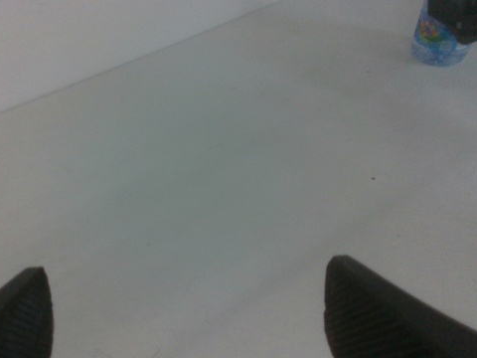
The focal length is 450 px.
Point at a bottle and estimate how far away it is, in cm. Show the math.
Pixel: (437, 49)
Opposite edges: (414, 57), (446, 27)
Size in the image = √((446 - 414)² + (57 - 27)²) = 44 px
True size ≈ 5.7 cm
Depth = focal length · true size / size in the image = 450 · 5.7 / 44 = 58.3 cm
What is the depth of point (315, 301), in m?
0.355
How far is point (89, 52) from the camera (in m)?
0.593
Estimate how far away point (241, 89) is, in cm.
57.3
